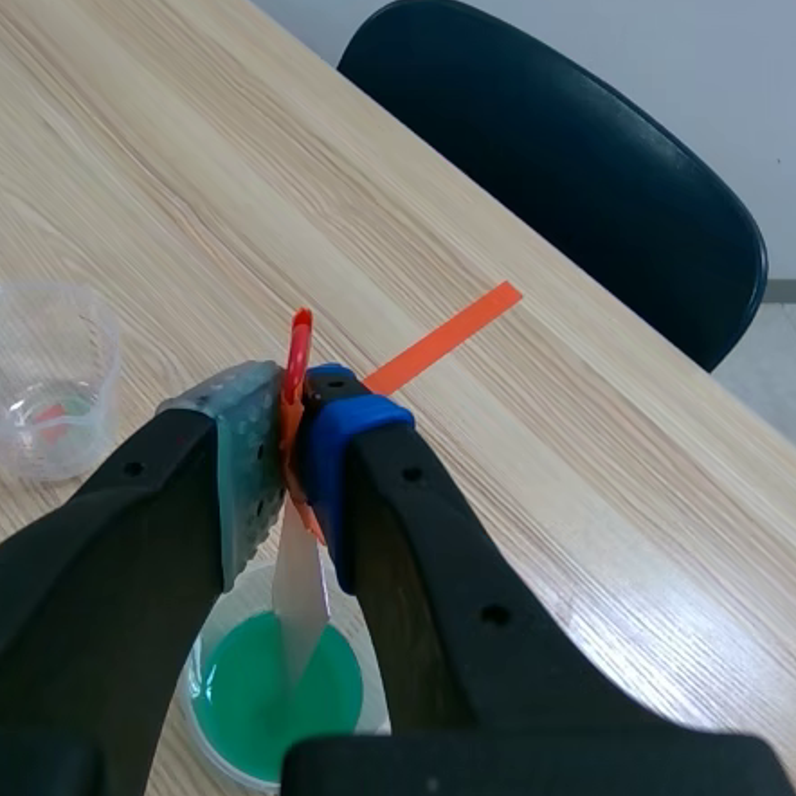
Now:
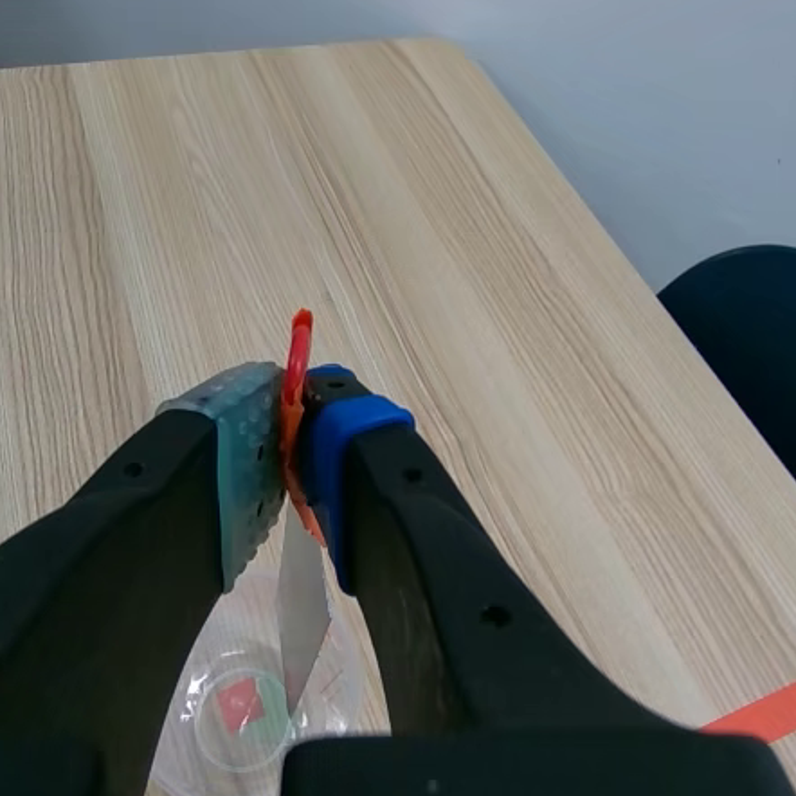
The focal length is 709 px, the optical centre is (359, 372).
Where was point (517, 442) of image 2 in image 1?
[238, 195]
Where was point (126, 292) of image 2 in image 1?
out of view
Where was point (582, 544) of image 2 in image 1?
[306, 252]
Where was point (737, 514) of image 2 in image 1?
[423, 205]
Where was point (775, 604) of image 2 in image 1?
[460, 256]
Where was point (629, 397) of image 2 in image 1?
[324, 145]
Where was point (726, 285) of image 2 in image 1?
[382, 42]
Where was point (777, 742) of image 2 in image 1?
[473, 339]
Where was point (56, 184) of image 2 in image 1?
out of view
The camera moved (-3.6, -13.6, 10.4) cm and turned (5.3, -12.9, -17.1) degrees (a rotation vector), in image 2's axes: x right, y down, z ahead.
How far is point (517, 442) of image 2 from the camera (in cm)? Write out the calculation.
Match in image 1: (238, 195)
Lens distortion: small
Corrected for the turn = (238, 195) rotated by (-5.3, 12.9, 17.1) degrees = (444, 260)
Shift in y = 260 − 442 = -182 px
Pixels from centre = 260 − 372 = -112 px
Depth = (focal length × move down − pixels from centre × move ahead) / shift = (709 × (-13.6) − (-112) × 10.4) / (-182) = (-9642.4 − (-1164.8)) / (-182) = -8477.6 / (-182) = 46.6 cm
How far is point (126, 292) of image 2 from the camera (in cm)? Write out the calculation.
Match in image 1: out of view, so can't triangulate
Depth ≈ 48.6 cm
